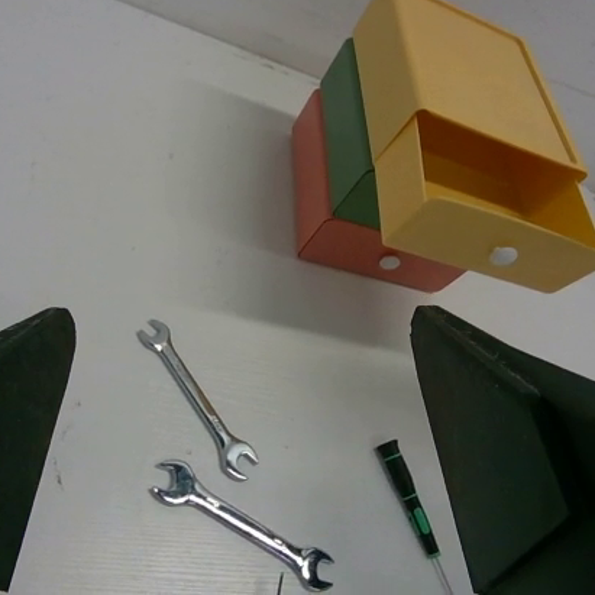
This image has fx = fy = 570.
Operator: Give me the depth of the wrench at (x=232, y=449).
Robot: 44.5 centimeters
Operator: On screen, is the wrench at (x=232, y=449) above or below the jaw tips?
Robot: below
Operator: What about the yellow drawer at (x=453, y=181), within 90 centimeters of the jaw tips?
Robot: yes
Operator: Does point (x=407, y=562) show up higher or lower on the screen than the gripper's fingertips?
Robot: lower
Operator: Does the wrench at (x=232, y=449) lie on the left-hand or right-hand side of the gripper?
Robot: left
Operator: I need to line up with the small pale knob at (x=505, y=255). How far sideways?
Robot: 19.7 centimeters right
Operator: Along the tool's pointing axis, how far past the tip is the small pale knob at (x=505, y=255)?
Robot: 19.8 centimeters
